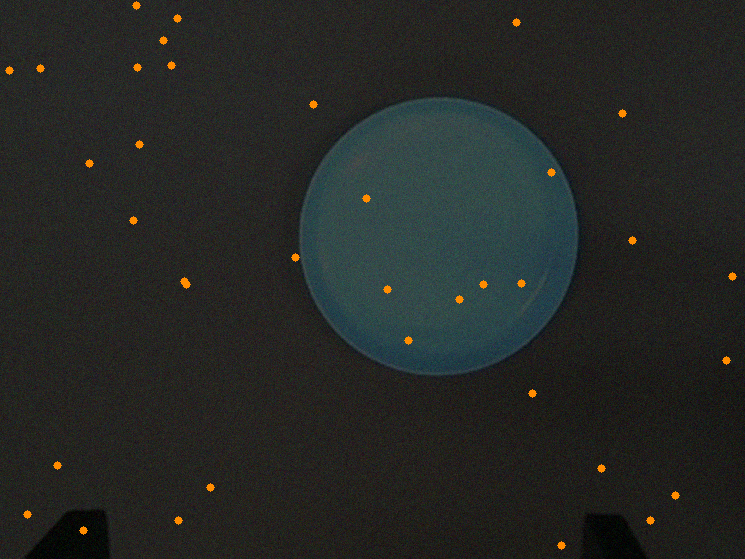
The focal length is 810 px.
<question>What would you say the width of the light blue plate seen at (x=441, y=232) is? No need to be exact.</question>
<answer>7 in</answer>
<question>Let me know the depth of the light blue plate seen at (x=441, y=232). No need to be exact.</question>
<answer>22 in</answer>
